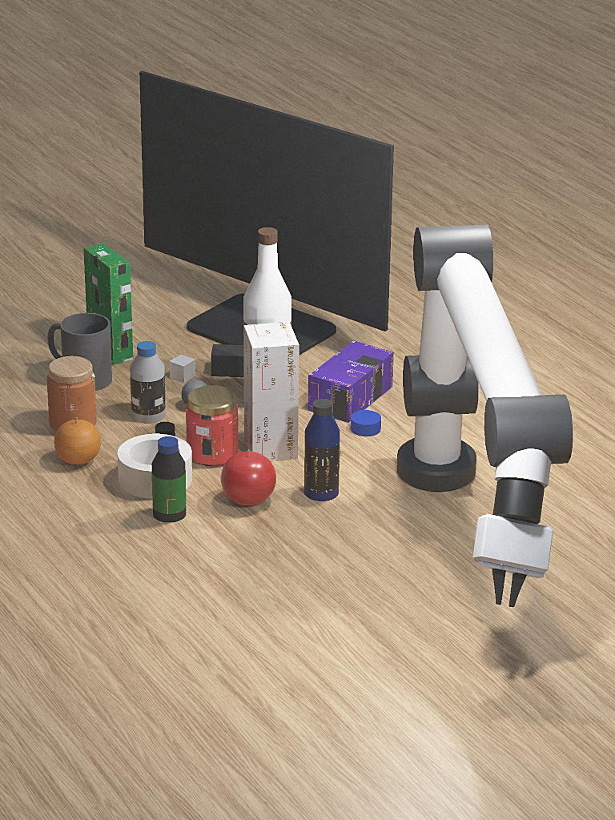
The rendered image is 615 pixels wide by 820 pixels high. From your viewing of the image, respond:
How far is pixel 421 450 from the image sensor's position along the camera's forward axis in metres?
3.237

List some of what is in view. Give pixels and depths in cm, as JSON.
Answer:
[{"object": "mug", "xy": [86, 343], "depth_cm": 345.4}, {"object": "jar", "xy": [70, 391], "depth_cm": 332.9}]

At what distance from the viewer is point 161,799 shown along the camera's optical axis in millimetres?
2603

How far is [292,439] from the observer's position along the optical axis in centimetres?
329.8

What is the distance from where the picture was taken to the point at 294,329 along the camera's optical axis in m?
3.678

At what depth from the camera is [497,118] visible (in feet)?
15.005

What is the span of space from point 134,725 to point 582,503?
0.836m

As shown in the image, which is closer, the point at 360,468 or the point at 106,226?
the point at 360,468

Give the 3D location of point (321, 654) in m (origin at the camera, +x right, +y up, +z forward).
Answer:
(0.019, -0.327, 2.868)

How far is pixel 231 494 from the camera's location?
3168 mm

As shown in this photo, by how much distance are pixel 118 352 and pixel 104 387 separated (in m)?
0.089

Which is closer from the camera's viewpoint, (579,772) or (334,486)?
(579,772)

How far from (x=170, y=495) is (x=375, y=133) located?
5.152 feet

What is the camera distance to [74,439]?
3.254 m

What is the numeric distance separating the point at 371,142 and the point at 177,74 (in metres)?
1.491

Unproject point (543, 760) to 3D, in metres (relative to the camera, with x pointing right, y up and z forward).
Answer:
(0.294, -0.437, 2.677)

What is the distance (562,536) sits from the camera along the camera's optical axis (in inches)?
123.21

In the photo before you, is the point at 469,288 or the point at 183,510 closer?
the point at 469,288
